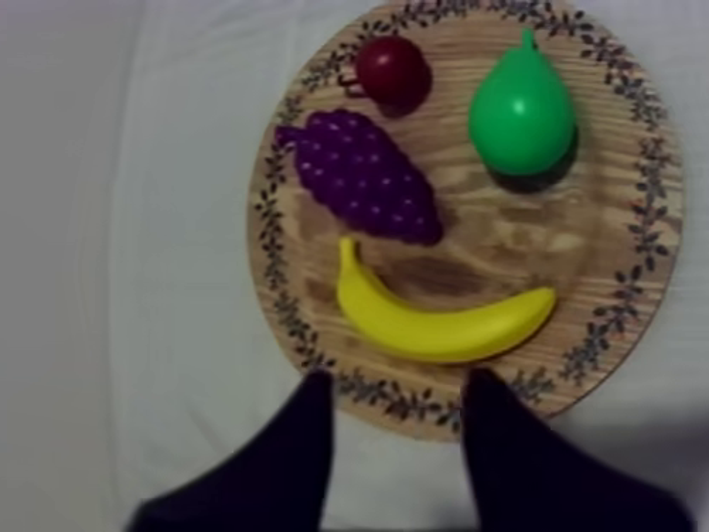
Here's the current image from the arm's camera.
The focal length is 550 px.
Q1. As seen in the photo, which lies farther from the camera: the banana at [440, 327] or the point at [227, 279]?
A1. The point at [227, 279] lies farther out.

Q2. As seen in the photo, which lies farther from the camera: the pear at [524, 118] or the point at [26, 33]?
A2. The point at [26, 33] lies farther out.

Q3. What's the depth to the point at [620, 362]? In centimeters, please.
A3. The point at [620, 362] sits about 29.9 centimeters away.

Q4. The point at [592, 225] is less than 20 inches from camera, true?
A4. Yes

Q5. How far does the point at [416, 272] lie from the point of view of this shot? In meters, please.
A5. That's 0.384 meters.

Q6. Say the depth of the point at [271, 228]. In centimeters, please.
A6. Somewhere near 44.3 centimeters.

